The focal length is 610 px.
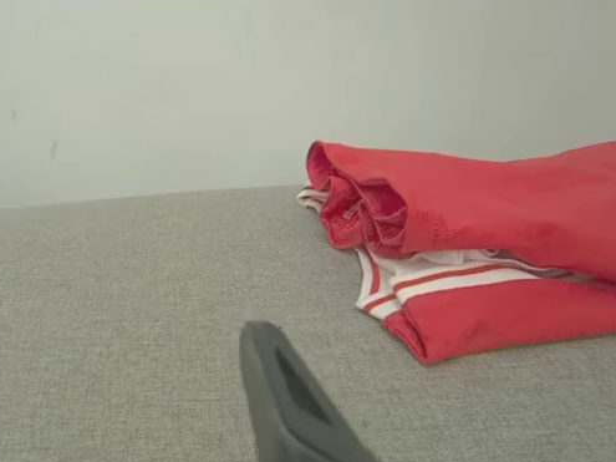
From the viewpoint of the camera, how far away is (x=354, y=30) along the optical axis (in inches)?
23.45

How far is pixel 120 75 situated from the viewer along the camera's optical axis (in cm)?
56.7

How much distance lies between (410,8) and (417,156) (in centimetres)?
26.2

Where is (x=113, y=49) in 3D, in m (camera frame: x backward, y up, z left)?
(-0.557, 0.167, 0.174)

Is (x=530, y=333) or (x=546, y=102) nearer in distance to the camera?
(x=530, y=333)

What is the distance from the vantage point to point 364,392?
248 millimetres

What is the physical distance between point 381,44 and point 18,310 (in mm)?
429

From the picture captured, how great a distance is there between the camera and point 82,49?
55.1cm

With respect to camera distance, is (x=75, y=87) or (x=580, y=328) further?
(x=75, y=87)

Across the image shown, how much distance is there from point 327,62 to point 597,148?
252 millimetres

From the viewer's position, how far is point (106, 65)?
56.1 centimetres

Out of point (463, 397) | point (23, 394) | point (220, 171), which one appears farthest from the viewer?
point (220, 171)

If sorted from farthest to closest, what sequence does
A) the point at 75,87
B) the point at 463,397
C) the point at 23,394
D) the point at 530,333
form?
the point at 75,87
the point at 530,333
the point at 463,397
the point at 23,394

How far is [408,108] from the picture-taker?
2.073 feet

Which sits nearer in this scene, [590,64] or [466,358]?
[466,358]

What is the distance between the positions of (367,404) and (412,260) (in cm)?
8.7

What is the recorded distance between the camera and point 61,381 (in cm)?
23.8

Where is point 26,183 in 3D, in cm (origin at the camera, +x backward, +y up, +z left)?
(-58.3, 5.4, 27.8)

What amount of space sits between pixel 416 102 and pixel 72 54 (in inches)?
12.61

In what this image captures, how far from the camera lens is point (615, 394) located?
261 mm

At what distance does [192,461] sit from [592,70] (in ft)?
1.877

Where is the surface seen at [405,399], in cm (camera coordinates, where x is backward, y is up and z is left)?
(-24.7, -6.5, -3.8)

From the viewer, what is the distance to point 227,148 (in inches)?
24.12
